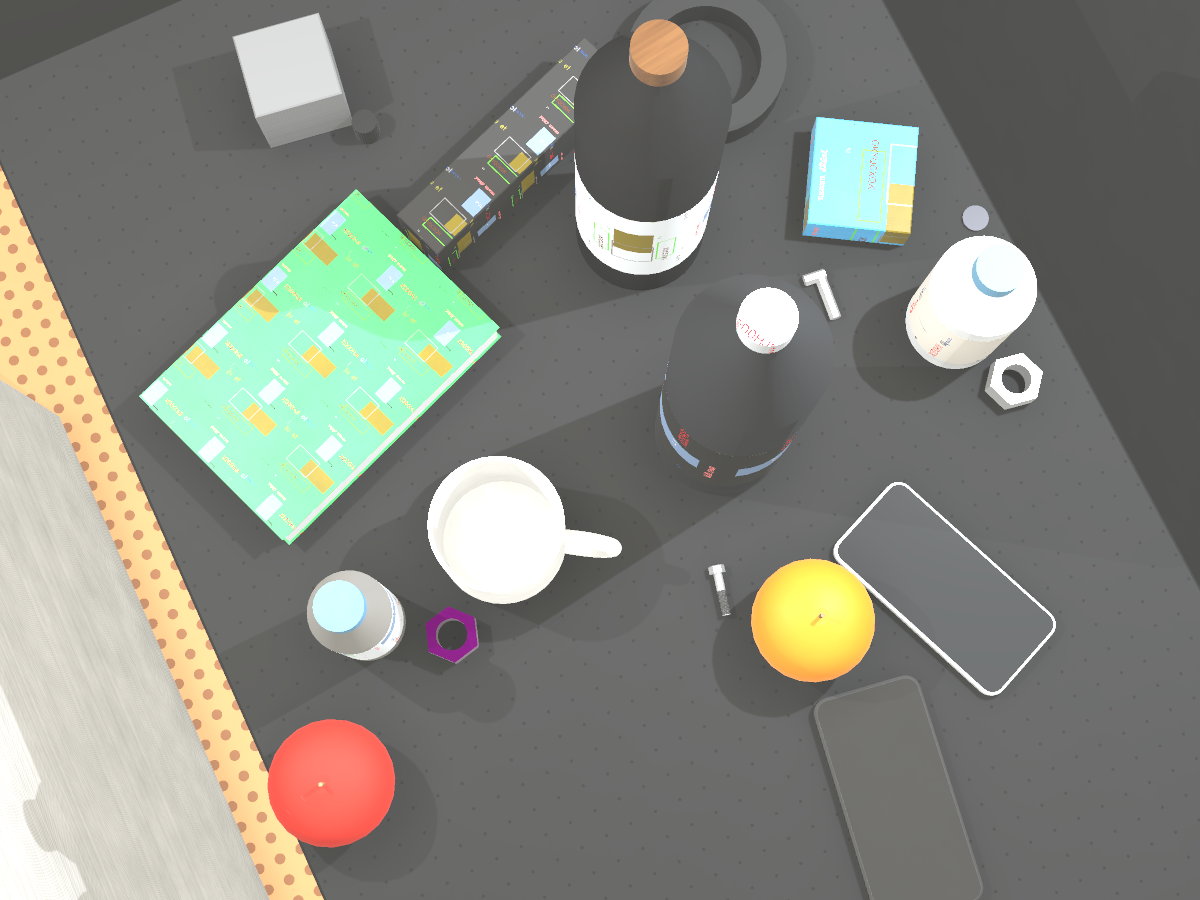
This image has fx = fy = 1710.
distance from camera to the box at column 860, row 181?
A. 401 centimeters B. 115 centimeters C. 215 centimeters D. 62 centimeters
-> B
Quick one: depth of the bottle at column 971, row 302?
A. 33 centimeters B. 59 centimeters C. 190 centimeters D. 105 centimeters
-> D
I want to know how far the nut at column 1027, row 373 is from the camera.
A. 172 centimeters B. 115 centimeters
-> B
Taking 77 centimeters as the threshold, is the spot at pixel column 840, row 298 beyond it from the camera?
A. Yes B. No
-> A
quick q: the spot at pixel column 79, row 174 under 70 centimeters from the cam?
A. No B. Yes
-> A
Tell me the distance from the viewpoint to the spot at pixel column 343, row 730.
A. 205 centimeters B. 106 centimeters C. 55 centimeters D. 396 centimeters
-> B
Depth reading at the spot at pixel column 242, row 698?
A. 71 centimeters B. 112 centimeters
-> B
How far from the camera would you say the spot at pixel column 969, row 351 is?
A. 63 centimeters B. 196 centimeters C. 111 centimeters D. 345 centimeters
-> C
